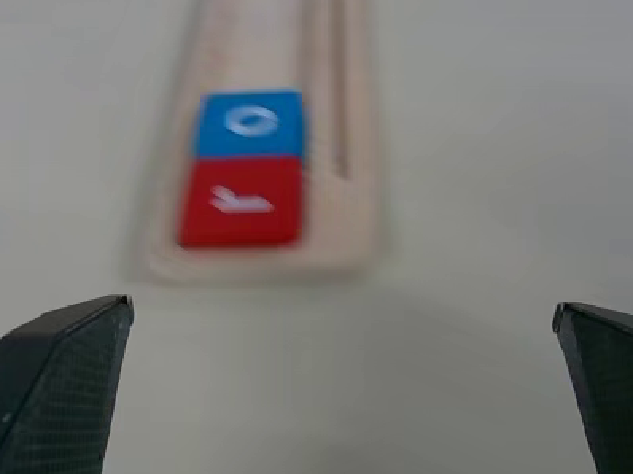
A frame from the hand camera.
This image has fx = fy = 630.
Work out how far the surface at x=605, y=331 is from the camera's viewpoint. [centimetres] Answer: 8.8 centimetres
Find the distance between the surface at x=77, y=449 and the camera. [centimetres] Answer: 7.5 centimetres
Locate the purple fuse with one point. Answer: I can't see the purple fuse here.
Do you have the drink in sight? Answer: no
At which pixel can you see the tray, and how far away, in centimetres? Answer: x=269, y=24, 24.5 centimetres
